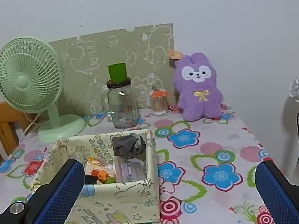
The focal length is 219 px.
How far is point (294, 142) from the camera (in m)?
0.914
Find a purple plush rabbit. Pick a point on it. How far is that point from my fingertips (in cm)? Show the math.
Where the fingertips would meet: pixel (171, 161), depth ≈ 12.9 cm
Purple plush rabbit: pixel (199, 88), depth ≈ 63.9 cm
Ahead = object depth − fingertip depth = 63.9 − 12.9 = 51.0 cm
Right of the fingertips ≈ 8.7 cm
Down from the fingertips ≈ -7.3 cm
Total distance = √(ahead² + right² + down²) = √(51.0² + 8.7² + (-7.3)²) = 52.2 cm
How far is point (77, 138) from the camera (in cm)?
40.9
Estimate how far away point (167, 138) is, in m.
0.565
